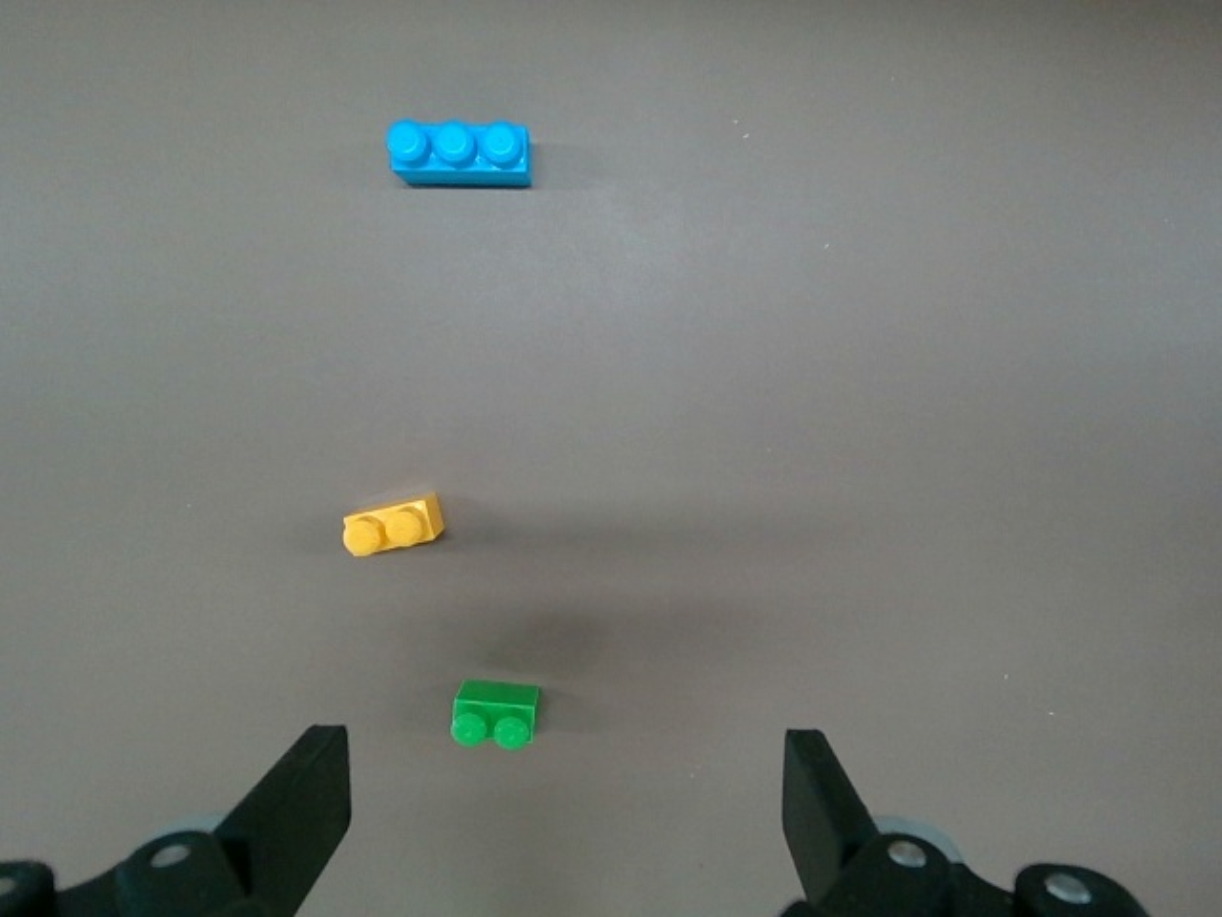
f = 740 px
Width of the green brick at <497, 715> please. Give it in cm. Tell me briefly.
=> The green brick at <497, 715> measures 6.4 centimeters across.
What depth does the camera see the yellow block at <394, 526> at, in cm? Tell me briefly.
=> The yellow block at <394, 526> sits 53.4 centimeters from the camera.
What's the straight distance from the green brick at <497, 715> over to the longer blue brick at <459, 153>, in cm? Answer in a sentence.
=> As the crow flies, the green brick at <497, 715> to the longer blue brick at <459, 153> is 40.8 centimeters.
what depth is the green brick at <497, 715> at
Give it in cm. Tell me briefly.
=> The depth of the green brick at <497, 715> is 56.3 centimeters.
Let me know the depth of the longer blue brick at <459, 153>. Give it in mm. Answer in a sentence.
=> The camera is separated from the longer blue brick at <459, 153> by 502 millimeters.
